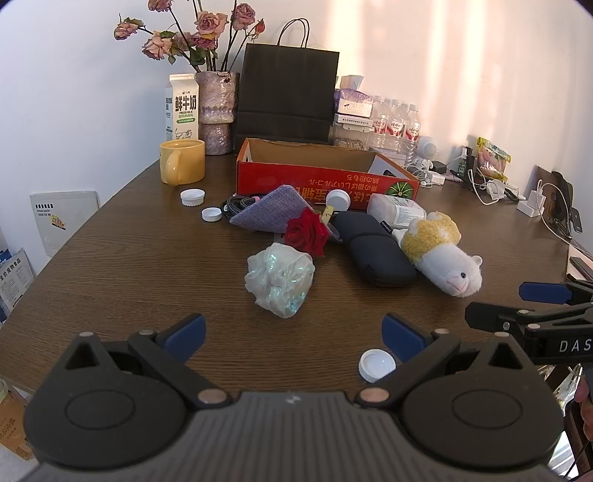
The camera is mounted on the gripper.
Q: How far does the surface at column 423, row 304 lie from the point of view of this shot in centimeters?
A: 28.6 cm
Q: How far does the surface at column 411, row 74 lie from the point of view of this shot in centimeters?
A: 73.2 cm
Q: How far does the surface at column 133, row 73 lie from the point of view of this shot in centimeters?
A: 65.4 cm
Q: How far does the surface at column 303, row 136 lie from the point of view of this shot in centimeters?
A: 72.6 cm
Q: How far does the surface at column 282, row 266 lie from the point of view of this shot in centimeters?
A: 23.7 cm
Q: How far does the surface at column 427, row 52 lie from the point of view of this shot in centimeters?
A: 68.5 cm
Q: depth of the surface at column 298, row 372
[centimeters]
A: 20.4 cm
